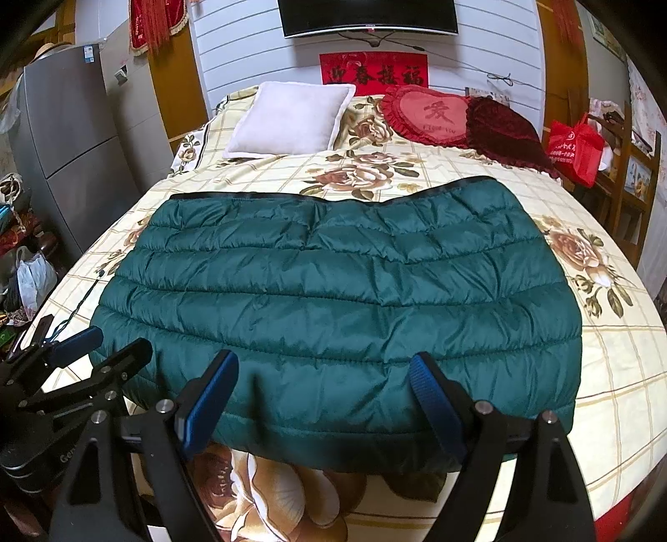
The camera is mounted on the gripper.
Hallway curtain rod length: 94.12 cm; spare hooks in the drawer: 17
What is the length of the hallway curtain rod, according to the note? The hallway curtain rod is 94.12 cm long.
Along the viewing direction, how far away is the surface at (329,215)? 233 mm
How far does the camera sit from the white pillow @ (291,121)? 738 mm
Could you estimate how far the red heart cushion @ (433,114) is from the camera? 810 mm
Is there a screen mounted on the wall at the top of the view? Yes, a dark screen is mounted on the white wall.
How much is the distance from the white pillow @ (291,121) to the surface at (173,368)? 850 mm
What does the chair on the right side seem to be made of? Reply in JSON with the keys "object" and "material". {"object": "chair", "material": "wood"}
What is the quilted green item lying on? It is lying on a bed covered with a cream, flower-patterned sheet.
